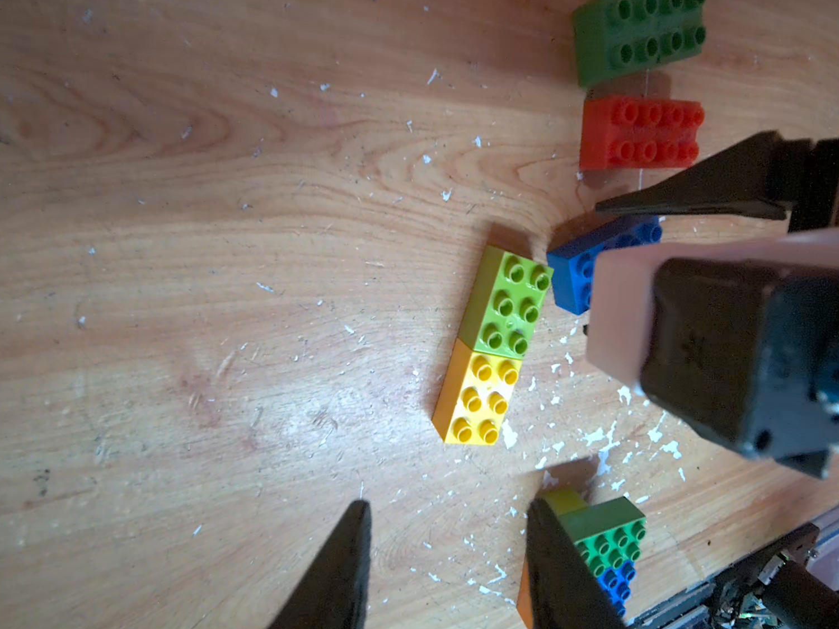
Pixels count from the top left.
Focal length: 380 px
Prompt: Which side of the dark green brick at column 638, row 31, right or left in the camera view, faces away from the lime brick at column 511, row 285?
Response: right

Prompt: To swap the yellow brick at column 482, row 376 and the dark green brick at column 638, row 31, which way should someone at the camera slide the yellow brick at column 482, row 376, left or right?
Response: right

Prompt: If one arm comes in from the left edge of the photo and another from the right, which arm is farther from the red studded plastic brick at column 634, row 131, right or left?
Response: left

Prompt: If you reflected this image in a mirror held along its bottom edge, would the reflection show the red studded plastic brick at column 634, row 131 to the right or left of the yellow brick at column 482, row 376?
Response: right

